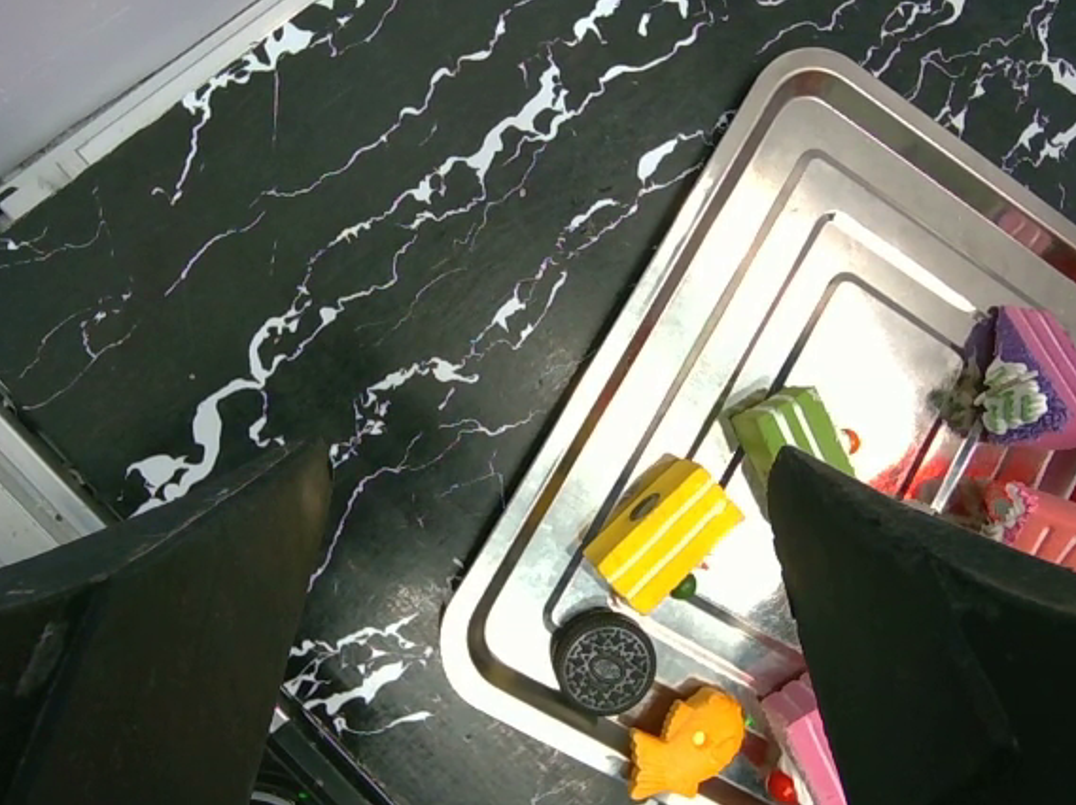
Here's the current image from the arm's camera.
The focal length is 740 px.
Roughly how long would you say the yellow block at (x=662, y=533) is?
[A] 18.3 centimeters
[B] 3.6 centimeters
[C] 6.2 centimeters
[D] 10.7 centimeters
C
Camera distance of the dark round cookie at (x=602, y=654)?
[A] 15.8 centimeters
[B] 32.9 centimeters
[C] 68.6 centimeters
B
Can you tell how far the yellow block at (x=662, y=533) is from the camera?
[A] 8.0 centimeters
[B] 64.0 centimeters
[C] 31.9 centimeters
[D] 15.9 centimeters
C
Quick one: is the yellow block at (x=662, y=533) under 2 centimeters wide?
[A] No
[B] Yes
A
